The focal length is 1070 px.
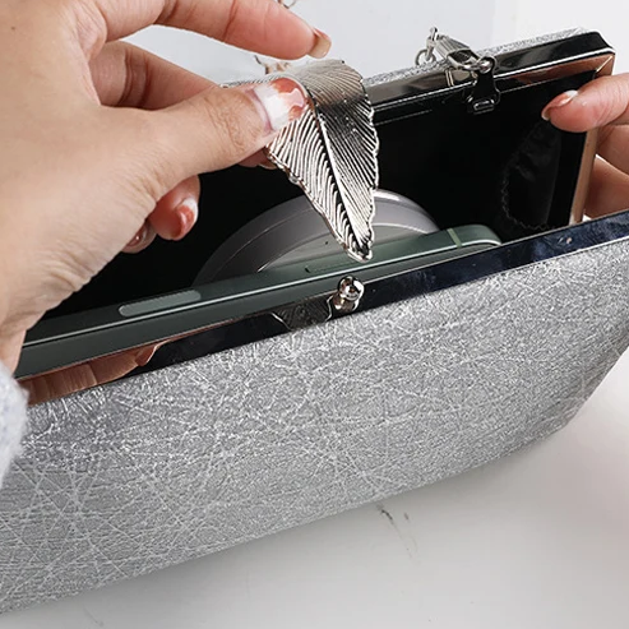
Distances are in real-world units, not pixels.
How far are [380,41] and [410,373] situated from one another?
1.25ft

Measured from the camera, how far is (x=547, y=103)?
0.49 metres

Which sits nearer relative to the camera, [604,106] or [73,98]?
[73,98]

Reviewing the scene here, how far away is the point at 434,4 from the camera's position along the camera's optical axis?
778 mm

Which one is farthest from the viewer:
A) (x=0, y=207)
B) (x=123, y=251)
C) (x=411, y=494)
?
(x=411, y=494)

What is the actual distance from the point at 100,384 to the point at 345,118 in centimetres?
13

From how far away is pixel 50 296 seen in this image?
1.15 feet

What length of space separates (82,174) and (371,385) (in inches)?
6.5

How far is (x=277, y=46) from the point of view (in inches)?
18.1

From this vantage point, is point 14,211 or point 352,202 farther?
point 352,202

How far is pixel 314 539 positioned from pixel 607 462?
0.17 meters

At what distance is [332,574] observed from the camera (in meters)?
0.55

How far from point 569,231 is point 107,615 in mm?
295

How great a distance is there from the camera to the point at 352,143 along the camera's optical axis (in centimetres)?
40

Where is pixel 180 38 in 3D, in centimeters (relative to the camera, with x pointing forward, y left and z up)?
(74, 9, 19)

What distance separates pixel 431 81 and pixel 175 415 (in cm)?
18

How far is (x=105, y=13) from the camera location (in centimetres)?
38

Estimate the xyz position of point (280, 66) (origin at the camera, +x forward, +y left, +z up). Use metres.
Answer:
(0.73, 0.02, 0.17)

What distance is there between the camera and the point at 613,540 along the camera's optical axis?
1.87 ft

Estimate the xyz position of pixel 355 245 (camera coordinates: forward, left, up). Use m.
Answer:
(0.39, -0.01, 0.03)

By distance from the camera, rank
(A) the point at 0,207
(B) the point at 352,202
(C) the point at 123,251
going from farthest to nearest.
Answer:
1. (C) the point at 123,251
2. (B) the point at 352,202
3. (A) the point at 0,207

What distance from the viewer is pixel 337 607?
538mm
